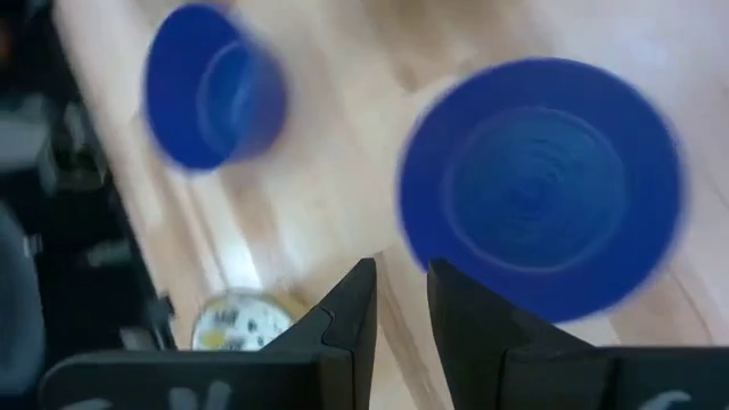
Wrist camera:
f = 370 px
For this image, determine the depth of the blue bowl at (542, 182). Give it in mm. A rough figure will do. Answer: The depth is 199 mm.
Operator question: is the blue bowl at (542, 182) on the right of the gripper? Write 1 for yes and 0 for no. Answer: 1
